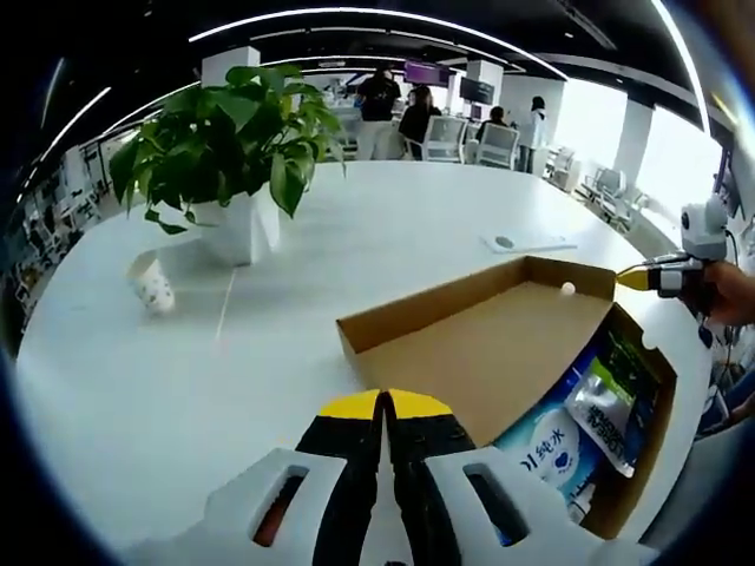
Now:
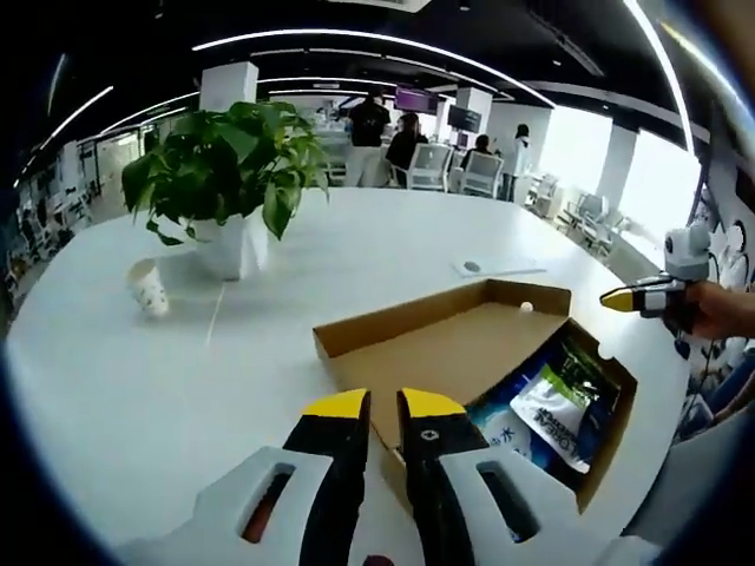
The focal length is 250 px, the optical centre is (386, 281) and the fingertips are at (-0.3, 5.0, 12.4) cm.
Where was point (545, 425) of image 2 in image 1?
[597, 425]
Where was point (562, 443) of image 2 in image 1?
[611, 445]
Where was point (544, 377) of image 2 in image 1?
[594, 371]
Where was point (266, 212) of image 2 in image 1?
[274, 188]
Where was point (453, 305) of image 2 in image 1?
[495, 285]
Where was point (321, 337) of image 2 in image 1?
[346, 330]
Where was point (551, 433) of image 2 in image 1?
[601, 434]
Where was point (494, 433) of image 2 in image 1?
[544, 435]
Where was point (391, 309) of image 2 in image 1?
[426, 294]
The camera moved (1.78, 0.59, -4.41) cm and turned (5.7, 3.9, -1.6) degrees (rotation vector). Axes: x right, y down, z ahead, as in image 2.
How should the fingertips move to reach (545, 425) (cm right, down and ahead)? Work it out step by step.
In image 1: (597, 425)
Lens distortion: too large to triangulate
Estimated depth ≈ 17.2 cm
Right of the camera ≈ 15.1 cm
Down from the camera ≈ 13.6 cm
Offset = (right, down, depth) - fingertips = (15.1, 13.6, 17.2) - (-0.3, 5.0, 12.4) = (15.4, 8.6, 4.8) cm
Between the fingers? no
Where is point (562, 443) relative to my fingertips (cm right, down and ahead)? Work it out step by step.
In image 1: (611, 445)
Lens distortion: too large to triangulate
Estimated depth ≈ 15.1 cm
Right of the camera ≈ 16.4 cm
Down from the camera ≈ 15.1 cm
Offset = (right, down, depth) - fingertips = (16.4, 15.1, 15.1) - (-0.3, 5.0, 12.4) = (16.7, 10.1, 2.7) cm
Between the fingers? no
